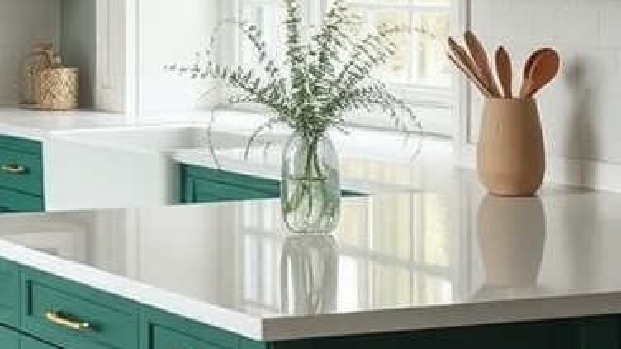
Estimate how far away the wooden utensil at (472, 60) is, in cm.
483.6
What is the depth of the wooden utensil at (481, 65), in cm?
478.5
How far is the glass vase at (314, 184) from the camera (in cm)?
404.3
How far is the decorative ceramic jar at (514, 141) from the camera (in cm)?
458.2
